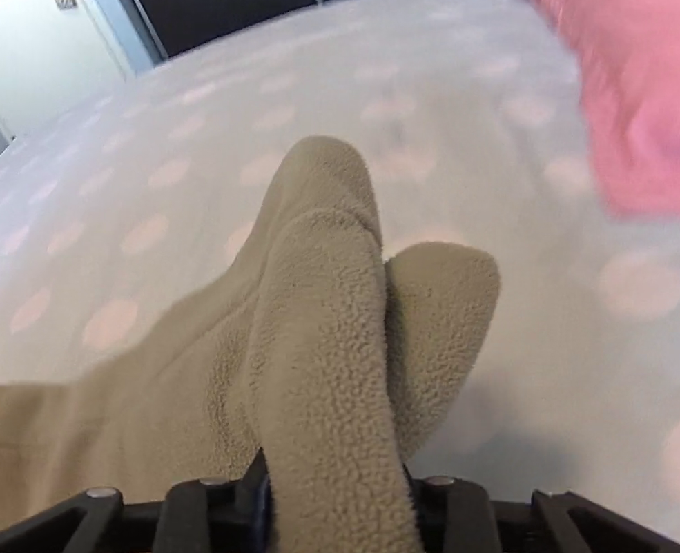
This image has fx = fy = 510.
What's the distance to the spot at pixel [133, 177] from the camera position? 79.7 centimeters.
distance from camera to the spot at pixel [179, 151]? 80.1 centimeters.
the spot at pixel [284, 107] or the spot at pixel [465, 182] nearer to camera The spot at pixel [465, 182].
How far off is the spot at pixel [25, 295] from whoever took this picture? 65.4 centimeters.
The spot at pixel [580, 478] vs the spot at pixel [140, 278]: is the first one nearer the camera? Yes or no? Yes.
